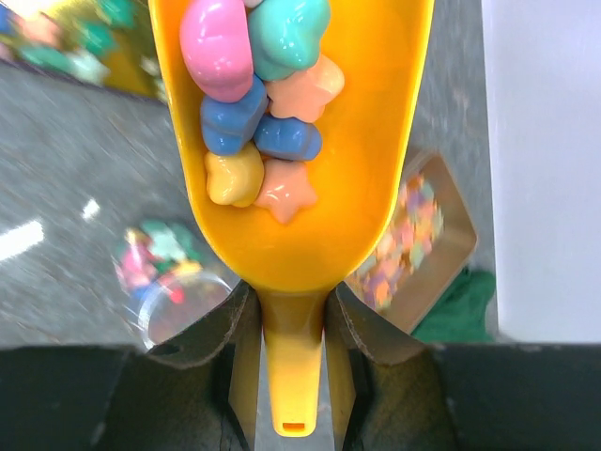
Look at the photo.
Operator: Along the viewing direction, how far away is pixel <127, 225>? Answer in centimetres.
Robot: 31.8 centimetres
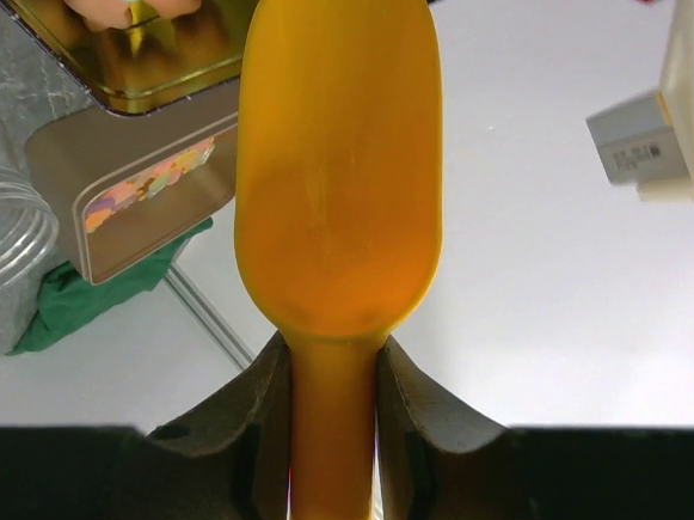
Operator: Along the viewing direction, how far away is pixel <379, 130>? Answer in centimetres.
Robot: 11.9 centimetres
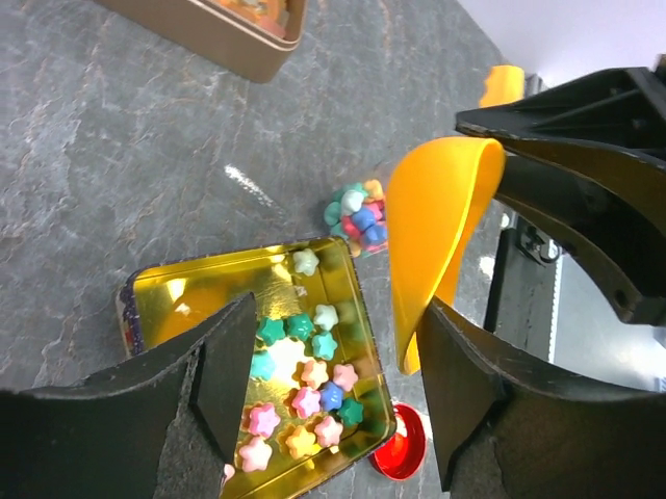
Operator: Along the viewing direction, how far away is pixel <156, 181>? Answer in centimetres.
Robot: 31.8 centimetres
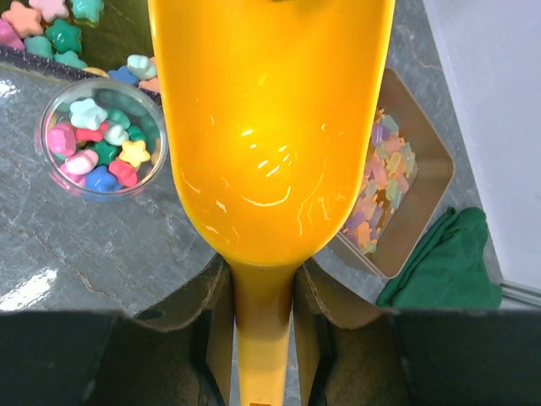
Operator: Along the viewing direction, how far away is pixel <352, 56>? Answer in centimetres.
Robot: 8.4 centimetres
